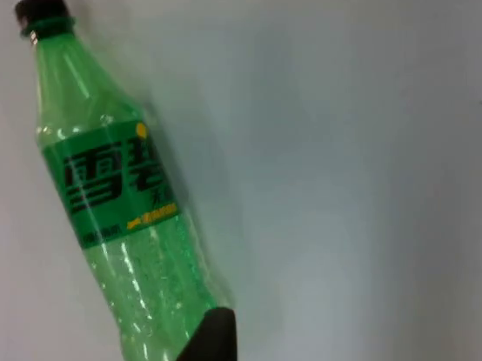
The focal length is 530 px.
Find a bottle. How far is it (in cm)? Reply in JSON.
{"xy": [139, 244], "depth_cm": 29.9}
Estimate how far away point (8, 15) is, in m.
0.350
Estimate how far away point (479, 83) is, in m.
0.309
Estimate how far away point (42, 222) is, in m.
0.363
